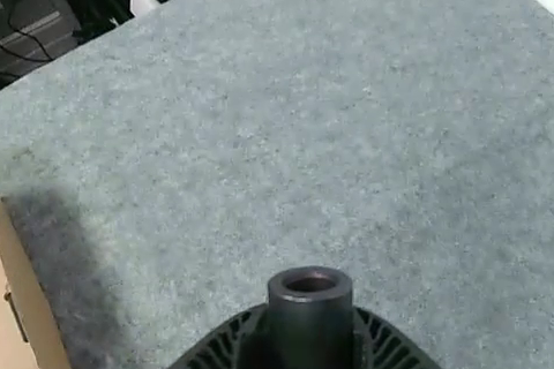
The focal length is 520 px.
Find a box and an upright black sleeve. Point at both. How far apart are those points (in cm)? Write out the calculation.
Box: pixel (4, 343), depth ≈ 35.2 cm
Upright black sleeve: pixel (309, 307), depth ≈ 11.8 cm
Offset across the image ≈ 22.4 cm
Depth offset = 35.2 − 11.8 = 23.4 cm
Straight-line distance = √(offset across the image² + depth offset²) = √(22.4² + 23.4²) = 32.4 cm
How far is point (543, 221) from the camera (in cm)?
38.3
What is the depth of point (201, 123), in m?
0.42
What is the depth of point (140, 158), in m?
0.41
